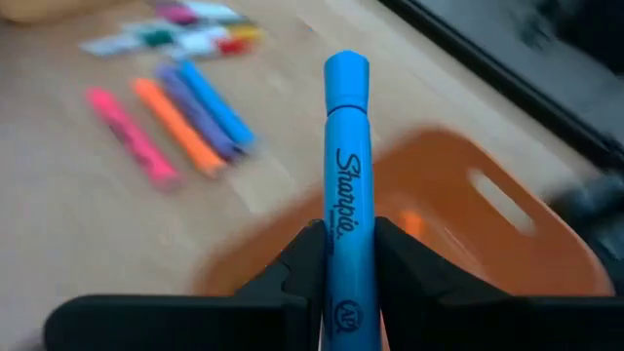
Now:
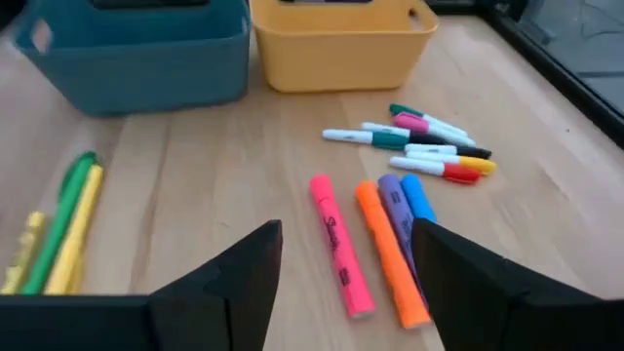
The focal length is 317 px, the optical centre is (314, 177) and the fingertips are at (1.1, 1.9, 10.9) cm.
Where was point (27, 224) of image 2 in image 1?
out of view
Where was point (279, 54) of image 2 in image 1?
out of view
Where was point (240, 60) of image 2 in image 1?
out of view
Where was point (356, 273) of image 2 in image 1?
[153, 154]
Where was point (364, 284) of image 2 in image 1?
[163, 160]
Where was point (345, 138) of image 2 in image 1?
[115, 48]
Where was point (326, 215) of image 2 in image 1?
[108, 121]
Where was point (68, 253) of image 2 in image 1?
out of view
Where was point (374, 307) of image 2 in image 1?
[176, 173]
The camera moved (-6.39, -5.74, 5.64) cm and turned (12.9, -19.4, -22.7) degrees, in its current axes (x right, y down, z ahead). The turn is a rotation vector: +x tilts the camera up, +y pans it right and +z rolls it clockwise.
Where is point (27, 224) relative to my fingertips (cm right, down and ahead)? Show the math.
Match in image 1: out of view, so can't triangulate
Estimated depth ≈ 23.6 cm
Right of the camera ≈ -21.6 cm
Down from the camera ≈ 3.5 cm
Offset = (right, down, depth) - fingertips = (-21.6, 3.5, 23.6) - (1.1, 1.9, 10.9) = (-22.7, 1.6, 12.7) cm
Between the fingers? no
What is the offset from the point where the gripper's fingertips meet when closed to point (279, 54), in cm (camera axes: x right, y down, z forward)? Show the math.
Match in image 1: out of view, so can't triangulate
Estimated depth ≈ 32.8 cm
Right of the camera = (x - centre x) * depth / focal length = (279 - 314) * 32.8 / 317 = -3.6 cm
Down from the camera = (y - centre y) * depth / focal length = (54 - 177) * 32.8 / 317 = -12.7 cm
Offset = (right, down, depth) - fingertips = (-3.6, -12.7, 32.8) - (1.1, 1.9, 10.9) = (-4.7, -14.6, 21.9) cm
Between the fingers? no
